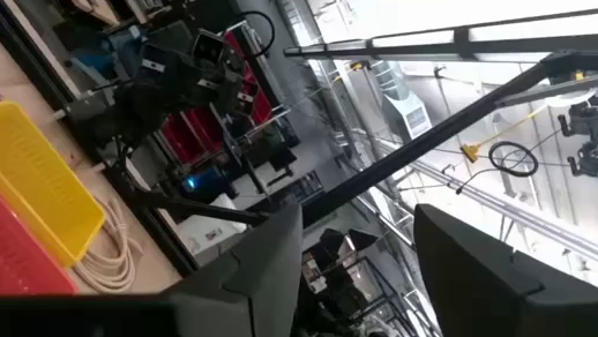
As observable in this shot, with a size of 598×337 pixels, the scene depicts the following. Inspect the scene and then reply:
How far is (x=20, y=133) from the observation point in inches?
15.90

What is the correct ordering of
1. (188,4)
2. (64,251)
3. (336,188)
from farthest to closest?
(188,4) > (336,188) > (64,251)

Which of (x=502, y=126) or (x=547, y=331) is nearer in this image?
(x=547, y=331)

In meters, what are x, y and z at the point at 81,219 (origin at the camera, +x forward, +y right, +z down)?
(0.440, -0.244, 0.058)

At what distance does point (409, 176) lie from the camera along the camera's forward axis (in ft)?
13.70

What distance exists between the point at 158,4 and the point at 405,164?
14.875 feet

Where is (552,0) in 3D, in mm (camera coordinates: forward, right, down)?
(1830, 1334, -885)

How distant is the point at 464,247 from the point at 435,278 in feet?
0.06

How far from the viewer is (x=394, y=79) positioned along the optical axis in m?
3.42

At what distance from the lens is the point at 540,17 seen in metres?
1.43

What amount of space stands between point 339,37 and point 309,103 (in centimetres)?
91.9

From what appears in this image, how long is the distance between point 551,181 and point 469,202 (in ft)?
3.11

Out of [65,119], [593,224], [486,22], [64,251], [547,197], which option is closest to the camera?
[64,251]

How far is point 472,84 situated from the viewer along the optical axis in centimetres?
267.3

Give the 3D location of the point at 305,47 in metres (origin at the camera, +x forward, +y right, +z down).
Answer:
(4.421, 0.082, -1.439)

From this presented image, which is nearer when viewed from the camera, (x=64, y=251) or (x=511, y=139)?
(x=64, y=251)

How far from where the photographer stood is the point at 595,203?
237.0cm

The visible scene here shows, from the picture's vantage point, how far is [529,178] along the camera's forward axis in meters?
2.81

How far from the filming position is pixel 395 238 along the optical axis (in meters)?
4.11

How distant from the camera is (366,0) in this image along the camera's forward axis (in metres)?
3.47

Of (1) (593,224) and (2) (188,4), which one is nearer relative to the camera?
(1) (593,224)

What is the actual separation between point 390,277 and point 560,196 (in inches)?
74.59

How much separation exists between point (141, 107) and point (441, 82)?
2.90 meters
